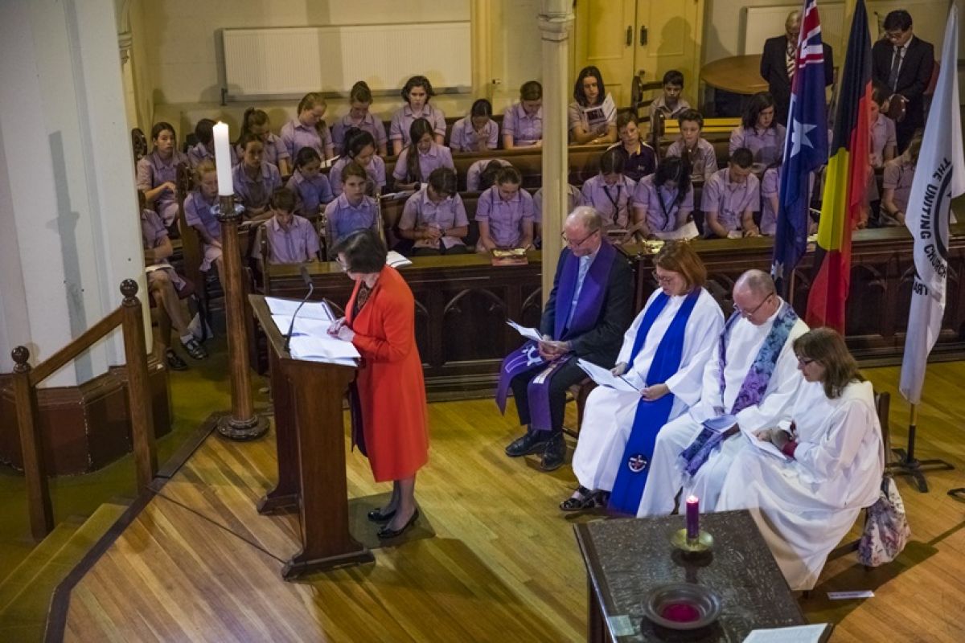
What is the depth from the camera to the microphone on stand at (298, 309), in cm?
521.9
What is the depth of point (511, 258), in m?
7.324
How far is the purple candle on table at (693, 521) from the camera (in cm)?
423.0
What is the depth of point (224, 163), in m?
5.969
